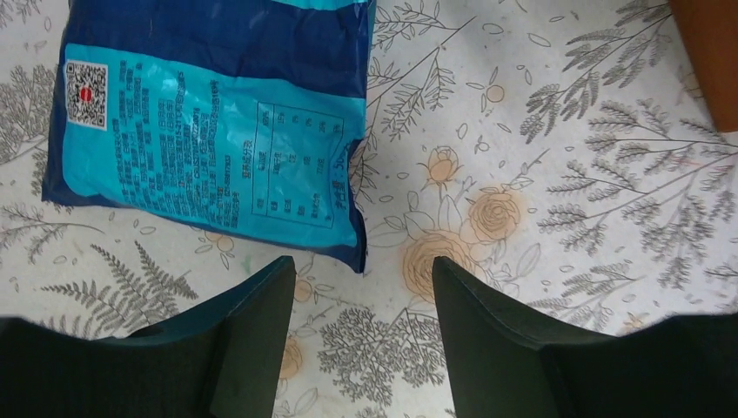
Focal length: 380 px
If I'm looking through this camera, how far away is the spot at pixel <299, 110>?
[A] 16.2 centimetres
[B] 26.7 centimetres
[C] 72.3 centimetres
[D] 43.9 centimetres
[A]
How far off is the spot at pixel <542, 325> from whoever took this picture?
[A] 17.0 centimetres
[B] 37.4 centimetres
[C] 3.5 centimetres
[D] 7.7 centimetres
[D]
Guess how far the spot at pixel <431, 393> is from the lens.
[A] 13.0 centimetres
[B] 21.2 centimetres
[B]
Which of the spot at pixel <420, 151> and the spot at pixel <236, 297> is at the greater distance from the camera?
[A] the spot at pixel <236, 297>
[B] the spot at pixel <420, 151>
[B]
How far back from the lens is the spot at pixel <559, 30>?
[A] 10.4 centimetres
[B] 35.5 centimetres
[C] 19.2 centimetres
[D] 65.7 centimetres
[C]
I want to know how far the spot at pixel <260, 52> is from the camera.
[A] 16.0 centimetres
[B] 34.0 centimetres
[A]
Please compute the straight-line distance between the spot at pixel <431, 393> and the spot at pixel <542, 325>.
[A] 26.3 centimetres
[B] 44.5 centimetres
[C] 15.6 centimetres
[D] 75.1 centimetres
[C]
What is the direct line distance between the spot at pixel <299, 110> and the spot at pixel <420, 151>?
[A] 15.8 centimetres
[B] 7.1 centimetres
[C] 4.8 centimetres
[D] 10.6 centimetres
[B]
